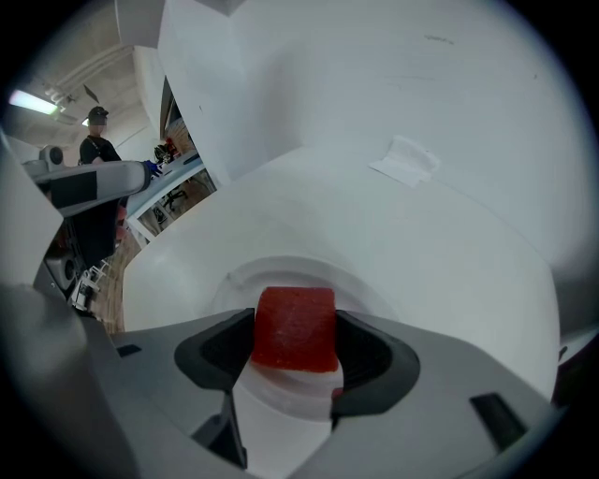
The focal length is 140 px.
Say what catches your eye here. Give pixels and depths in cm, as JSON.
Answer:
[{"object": "plate", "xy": [244, 276], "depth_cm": 15.7}, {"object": "white worktop", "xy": [421, 280], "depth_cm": 12.8}, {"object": "paper scrap", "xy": [404, 158], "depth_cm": 24.5}]

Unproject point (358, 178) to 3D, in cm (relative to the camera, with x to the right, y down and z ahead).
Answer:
(12.0, -12.3, 25.6)

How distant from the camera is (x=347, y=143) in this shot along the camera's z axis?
0.318m

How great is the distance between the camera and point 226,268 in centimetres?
17.1

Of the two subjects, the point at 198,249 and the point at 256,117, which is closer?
the point at 198,249

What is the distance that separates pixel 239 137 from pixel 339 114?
38.3 cm

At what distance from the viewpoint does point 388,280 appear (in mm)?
135

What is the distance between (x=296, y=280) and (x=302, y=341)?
7.3 cm

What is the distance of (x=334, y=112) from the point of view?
10.94 inches

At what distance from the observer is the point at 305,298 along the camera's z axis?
0.092 meters

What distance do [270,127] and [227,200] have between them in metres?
0.376

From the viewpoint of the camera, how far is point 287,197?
245 mm

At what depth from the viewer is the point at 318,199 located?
231 millimetres

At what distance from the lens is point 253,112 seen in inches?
16.50

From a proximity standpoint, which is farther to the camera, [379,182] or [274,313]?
[379,182]

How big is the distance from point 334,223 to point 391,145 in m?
0.252

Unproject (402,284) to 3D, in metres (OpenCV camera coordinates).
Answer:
(0.112, 0.048, 0.129)

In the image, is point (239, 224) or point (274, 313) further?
point (239, 224)
